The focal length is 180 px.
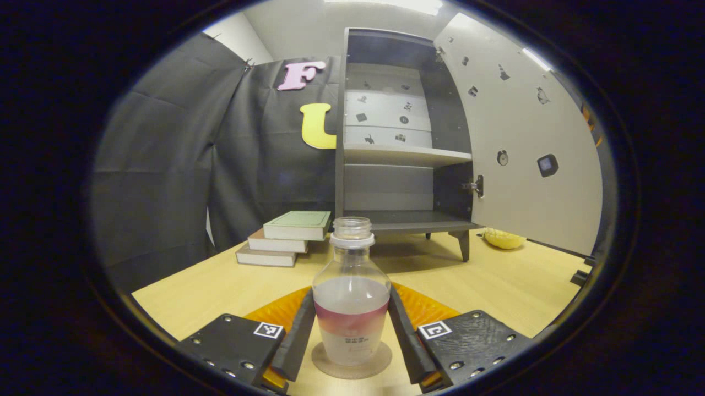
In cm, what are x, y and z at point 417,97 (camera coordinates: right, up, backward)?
(31.8, 55.4, -66.2)

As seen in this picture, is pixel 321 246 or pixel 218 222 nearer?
pixel 321 246

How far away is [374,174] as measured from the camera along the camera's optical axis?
663 millimetres

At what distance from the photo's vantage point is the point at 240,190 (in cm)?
82.4

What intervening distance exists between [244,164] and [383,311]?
98.7 cm

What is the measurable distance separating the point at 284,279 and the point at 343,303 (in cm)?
35.6

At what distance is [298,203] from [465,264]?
0.771 m

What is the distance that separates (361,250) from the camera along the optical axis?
114 millimetres

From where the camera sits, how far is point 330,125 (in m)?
0.839

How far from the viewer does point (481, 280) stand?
30.9 centimetres

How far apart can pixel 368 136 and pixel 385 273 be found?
1.870 ft

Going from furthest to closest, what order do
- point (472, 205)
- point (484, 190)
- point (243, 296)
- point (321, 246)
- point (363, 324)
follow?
point (321, 246), point (472, 205), point (484, 190), point (243, 296), point (363, 324)

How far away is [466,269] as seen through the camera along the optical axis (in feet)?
1.254

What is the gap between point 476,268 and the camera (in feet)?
1.222

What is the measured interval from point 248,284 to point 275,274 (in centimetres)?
8.7

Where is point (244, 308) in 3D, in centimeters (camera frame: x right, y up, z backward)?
(-20.9, -24.4, -23.5)

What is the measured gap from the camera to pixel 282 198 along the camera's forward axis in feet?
2.755

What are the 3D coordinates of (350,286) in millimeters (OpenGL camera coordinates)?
(0, -66, -105)

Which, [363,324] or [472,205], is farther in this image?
[472,205]

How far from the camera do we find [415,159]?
497 millimetres

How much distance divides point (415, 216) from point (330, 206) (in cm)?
44.5

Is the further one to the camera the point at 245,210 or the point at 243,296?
the point at 245,210

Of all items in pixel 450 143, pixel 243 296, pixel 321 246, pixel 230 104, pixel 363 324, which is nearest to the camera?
pixel 363 324
